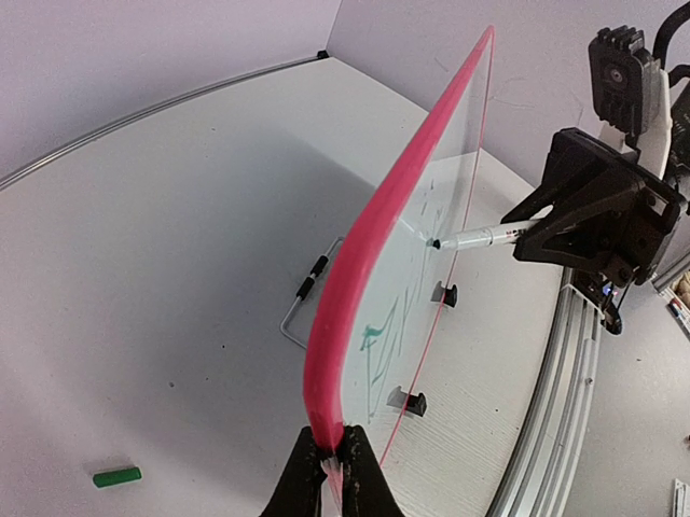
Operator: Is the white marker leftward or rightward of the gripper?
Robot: right
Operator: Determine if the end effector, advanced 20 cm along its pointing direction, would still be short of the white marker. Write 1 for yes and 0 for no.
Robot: 0
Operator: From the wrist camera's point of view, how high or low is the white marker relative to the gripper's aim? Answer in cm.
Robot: up: 2.3
